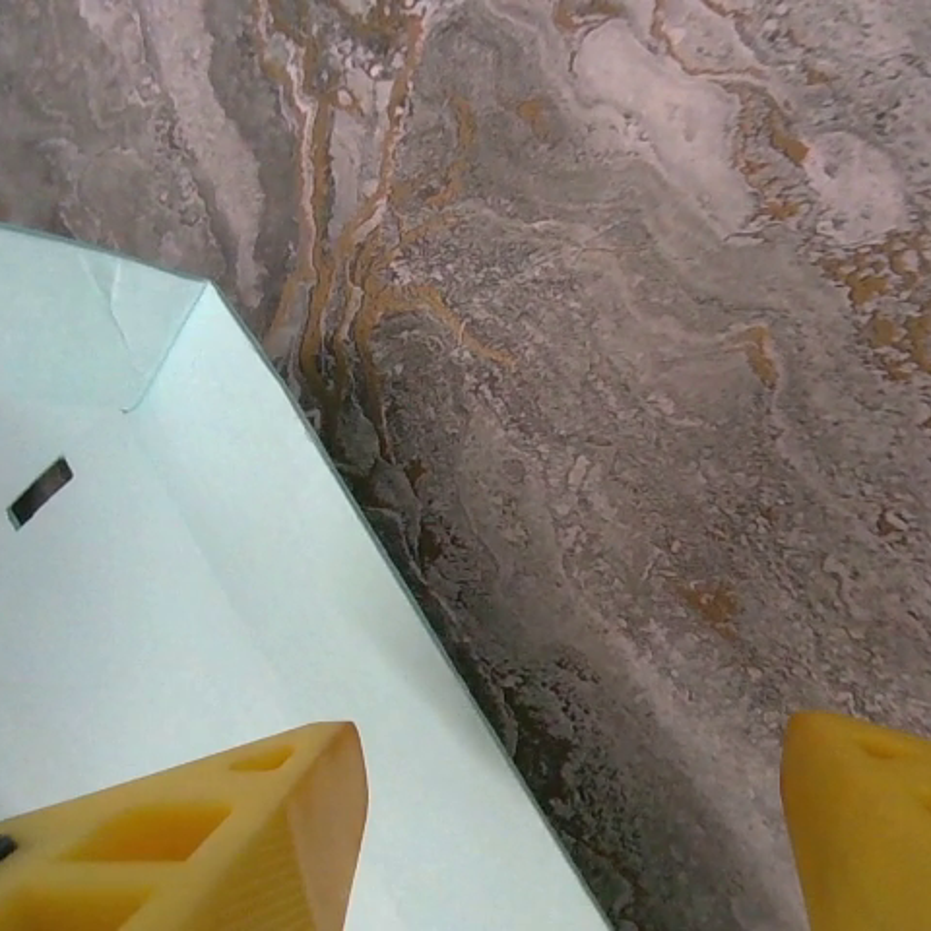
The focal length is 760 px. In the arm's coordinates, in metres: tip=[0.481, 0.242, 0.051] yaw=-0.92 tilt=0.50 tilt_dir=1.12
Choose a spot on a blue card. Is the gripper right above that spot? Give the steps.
Blue card: pixel (117, 563)
Spot straight below the gripper: (619, 683)
Error right in the image ≈ -0.098 m
Error up in the image ≈ 0.020 m
Image right, in the arm's axes = (cos(yaw), sin(yaw)) = (cos(-0.92), sin(-0.92)) = (0.606, -0.796)
Image up, in the arm's axes = (-sin(yaw), cos(yaw)) = (0.796, 0.606)
Move = error right × image right + error up × image up = -0.098 × (0.606, -0.796) + 0.020 × (0.796, 0.606) = (-0.043, 0.090) m
Target = tip + move = (0.481, 0.242) + (-0.043, 0.090) = (0.438, 0.332) m
Distance to move = √((-0.043)² + 0.090²) = 0.100 m
Lined up (within 0.02 m)? 0.100 ≥ 0.02, so no
